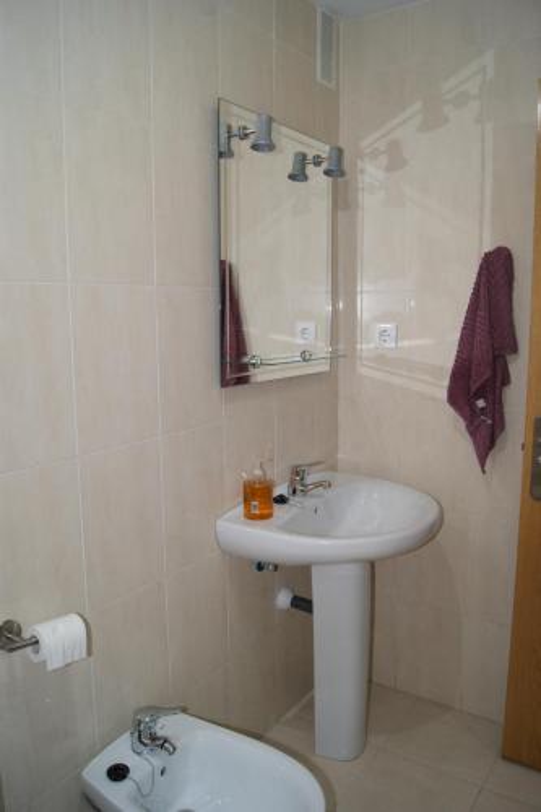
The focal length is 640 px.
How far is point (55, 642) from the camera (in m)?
1.279
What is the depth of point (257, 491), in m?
1.880
